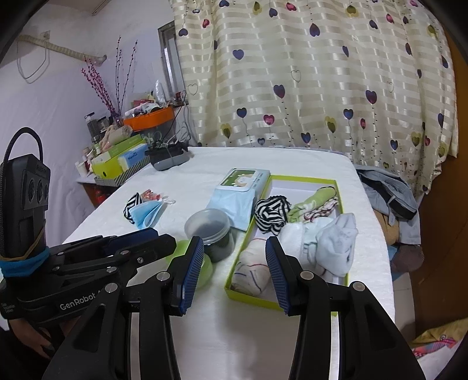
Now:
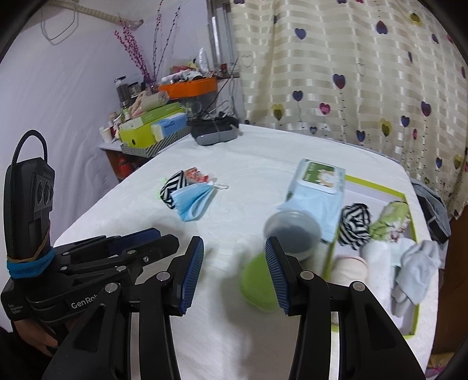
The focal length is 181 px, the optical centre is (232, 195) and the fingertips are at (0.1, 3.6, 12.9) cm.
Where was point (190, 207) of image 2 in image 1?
[143, 219]
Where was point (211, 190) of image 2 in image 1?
[161, 205]
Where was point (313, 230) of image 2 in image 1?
[222, 221]
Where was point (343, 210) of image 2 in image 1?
[257, 203]
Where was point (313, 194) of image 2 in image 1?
[228, 195]
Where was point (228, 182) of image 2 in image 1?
[175, 198]
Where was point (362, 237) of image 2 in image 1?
[275, 222]
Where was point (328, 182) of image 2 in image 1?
[242, 183]
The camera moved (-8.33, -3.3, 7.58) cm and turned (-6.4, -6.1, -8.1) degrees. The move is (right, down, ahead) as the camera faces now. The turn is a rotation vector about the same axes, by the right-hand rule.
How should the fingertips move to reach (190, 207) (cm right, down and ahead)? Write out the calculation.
In image 1: (143, 219)
Lens distortion: too large to triangulate
Depth ≈ 29.9 cm
Right of the camera ≈ -7.2 cm
Down from the camera ≈ 1.9 cm
From the fingertips = (right, down, depth) − fingertips = (-7.2, 1.9, 29.9) − (0.1, 3.6, 12.9) = (-7.3, -1.7, 17.0) cm
Would closing now pinch that exact spot? no
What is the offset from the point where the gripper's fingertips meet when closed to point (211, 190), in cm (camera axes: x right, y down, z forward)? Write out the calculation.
In image 1: (161, 205)
Lens distortion: too large to triangulate
Depth ≈ 33.5 cm
Right of the camera = (x − centre x) × depth / focal length = (211 − 232) × 33.5 / 181 = -3.9 cm
Down from the camera = (y − centre y) × depth / focal length = (190 − 195) × 33.5 / 181 = -0.9 cm
From the fingertips = (right, down, depth) − fingertips = (-3.9, -0.9, 33.5) − (0.1, 3.6, 12.9) = (-4.0, -4.5, 20.6) cm
Would closing now pinch that exact spot? no
